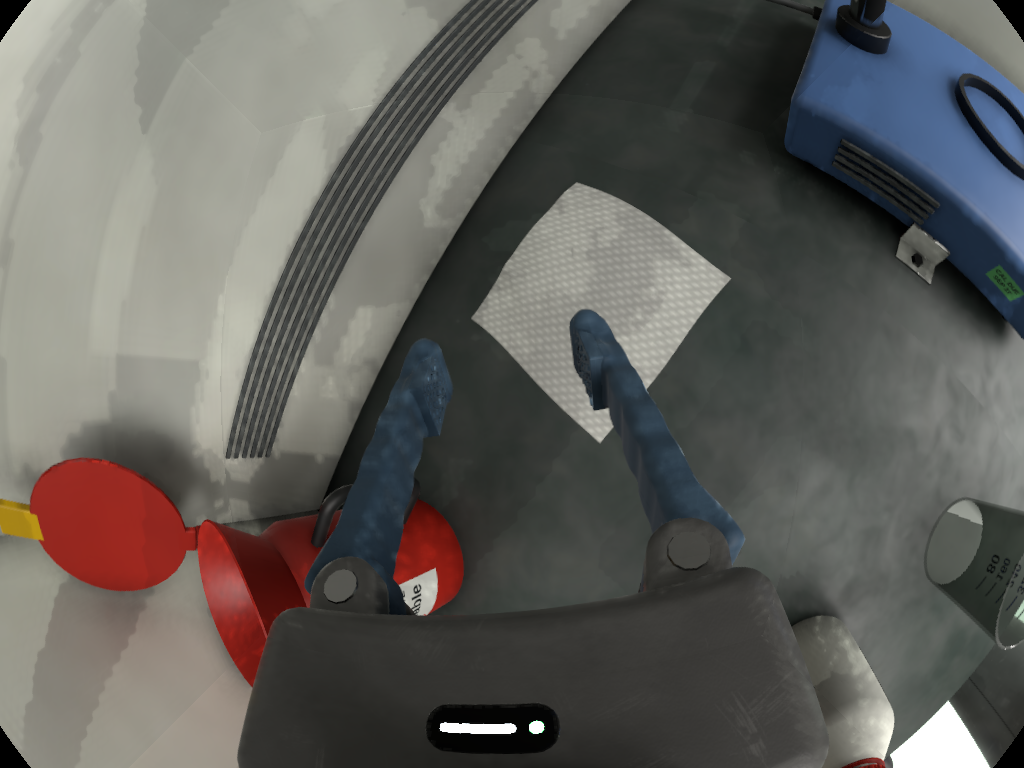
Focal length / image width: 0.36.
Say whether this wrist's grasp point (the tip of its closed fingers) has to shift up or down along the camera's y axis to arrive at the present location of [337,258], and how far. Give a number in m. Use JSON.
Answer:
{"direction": "up", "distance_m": 0.087}

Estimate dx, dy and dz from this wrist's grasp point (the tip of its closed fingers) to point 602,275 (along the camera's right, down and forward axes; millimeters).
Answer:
(73, -72, 101)

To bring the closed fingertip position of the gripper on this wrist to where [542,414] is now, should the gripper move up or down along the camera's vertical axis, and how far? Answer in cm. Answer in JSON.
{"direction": "down", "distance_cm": 3.7}

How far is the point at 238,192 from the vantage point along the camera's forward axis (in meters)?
0.173

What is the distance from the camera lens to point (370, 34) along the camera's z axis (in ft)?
0.530

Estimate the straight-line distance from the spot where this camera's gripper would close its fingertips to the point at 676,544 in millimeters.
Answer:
125

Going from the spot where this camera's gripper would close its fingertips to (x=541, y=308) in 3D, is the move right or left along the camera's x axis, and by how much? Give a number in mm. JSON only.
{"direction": "right", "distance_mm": 26}

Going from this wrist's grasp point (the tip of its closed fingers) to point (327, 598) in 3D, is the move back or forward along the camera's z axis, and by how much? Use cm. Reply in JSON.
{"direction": "back", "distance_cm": 11.0}

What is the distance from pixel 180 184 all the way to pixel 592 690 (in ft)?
0.941

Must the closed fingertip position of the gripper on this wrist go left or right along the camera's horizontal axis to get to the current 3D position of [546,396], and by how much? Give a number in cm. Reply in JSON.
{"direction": "right", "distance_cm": 2.9}

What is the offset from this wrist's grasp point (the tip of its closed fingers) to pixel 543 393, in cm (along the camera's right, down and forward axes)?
(2.7, 2.1, 11.7)

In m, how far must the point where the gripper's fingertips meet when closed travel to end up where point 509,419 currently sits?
0.136

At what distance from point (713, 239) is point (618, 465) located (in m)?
0.186

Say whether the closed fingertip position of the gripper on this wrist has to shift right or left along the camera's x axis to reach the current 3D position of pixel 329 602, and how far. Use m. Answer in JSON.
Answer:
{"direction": "left", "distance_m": 0.039}

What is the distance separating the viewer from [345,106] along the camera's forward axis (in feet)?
0.624

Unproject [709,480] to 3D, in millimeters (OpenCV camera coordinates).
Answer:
(138, 68, 229)

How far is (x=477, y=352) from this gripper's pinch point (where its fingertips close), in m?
0.152

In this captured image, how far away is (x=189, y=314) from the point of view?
18.8cm

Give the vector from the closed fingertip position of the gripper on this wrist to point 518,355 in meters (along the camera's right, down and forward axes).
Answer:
(0.007, -0.010, 0.129)

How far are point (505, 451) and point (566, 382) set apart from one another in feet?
0.252
